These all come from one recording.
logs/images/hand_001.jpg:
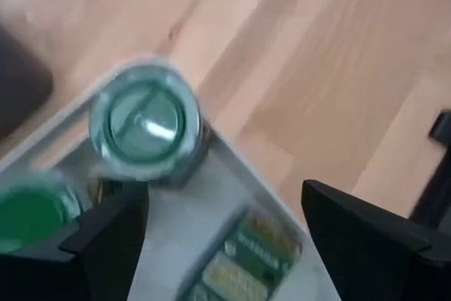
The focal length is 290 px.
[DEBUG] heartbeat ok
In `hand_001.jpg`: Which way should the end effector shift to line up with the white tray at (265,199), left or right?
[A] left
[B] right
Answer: B
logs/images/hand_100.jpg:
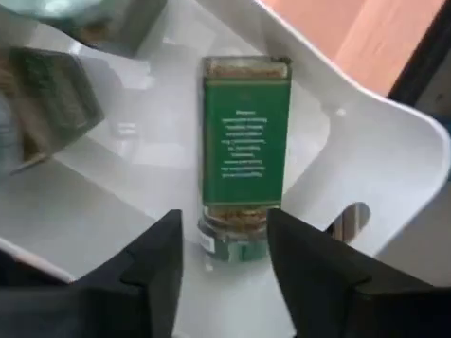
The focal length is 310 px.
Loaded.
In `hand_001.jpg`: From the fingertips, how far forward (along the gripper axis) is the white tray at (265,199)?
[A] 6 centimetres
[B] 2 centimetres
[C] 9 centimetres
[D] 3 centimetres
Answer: C
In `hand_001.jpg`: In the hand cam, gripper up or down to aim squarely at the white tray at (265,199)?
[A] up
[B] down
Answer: B
